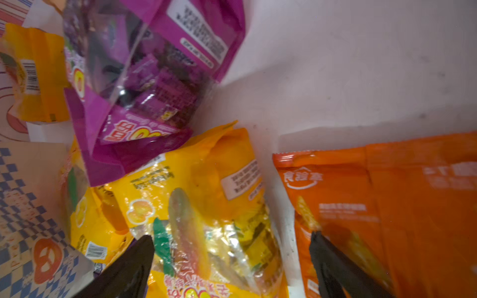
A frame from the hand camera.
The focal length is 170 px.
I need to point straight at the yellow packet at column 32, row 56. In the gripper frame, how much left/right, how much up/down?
left by 0.290 m; up by 0.091 m

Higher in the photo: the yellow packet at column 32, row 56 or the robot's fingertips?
the yellow packet at column 32, row 56

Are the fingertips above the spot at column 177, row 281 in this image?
yes

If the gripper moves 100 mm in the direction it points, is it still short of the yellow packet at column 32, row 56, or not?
yes

